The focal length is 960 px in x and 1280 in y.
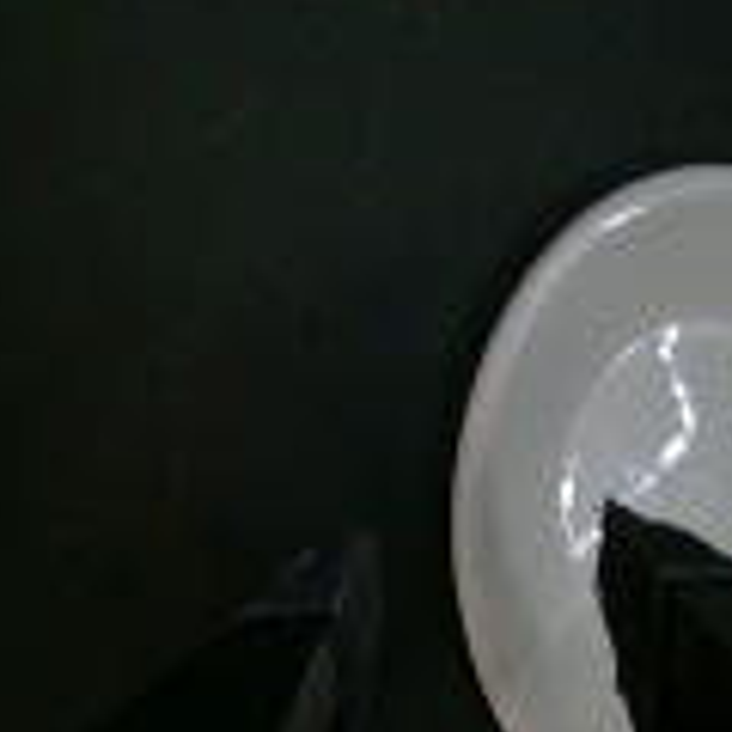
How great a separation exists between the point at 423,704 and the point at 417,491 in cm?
3.1

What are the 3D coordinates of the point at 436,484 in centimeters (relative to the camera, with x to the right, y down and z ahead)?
(1.4, 1.7, 18.1)

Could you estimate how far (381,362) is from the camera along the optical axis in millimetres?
180

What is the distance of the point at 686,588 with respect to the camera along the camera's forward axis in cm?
10.9

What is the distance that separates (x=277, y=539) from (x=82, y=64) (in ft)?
0.236

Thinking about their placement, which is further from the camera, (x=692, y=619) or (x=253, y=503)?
(x=253, y=503)

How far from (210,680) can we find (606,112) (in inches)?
4.76

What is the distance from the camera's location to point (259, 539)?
0.178 meters

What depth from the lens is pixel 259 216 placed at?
0.178 meters

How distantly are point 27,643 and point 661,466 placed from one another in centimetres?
12.0

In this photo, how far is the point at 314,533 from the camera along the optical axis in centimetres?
17.9

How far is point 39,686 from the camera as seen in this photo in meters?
0.175

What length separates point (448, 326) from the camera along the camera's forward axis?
181 millimetres

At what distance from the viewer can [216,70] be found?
0.581 feet

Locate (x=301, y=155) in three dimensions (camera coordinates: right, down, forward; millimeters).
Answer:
(-11, -28, 178)

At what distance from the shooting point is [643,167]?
7.24 inches

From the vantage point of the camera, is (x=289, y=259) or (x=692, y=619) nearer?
(x=692, y=619)

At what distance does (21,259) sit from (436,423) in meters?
0.077

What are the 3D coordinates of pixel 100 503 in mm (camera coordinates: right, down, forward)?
(-47, 19, 176)

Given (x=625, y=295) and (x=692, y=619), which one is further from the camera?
(x=625, y=295)

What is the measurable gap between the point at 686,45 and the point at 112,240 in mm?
111
